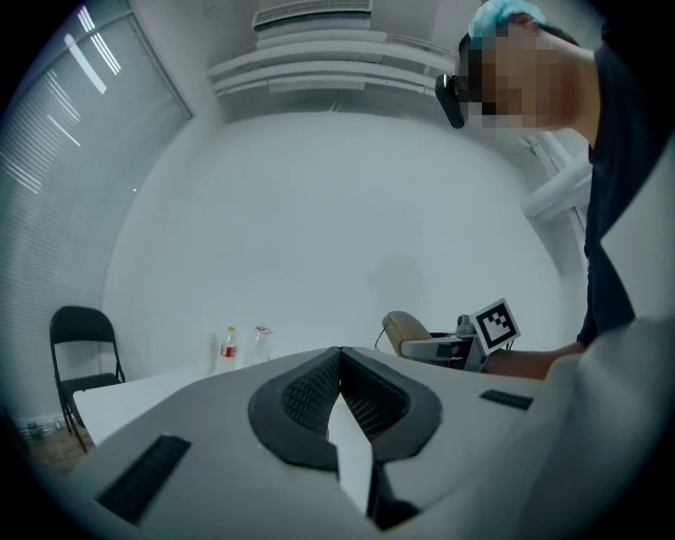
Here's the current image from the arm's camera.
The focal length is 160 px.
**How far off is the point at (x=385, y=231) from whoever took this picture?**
about 72.4cm

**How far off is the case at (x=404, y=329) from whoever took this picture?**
about 23.6cm

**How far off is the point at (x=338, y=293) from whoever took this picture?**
about 65.7cm

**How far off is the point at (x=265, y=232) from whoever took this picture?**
about 73.6cm

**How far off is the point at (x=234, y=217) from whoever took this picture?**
about 76.6cm

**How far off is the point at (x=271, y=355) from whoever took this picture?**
about 59.0cm

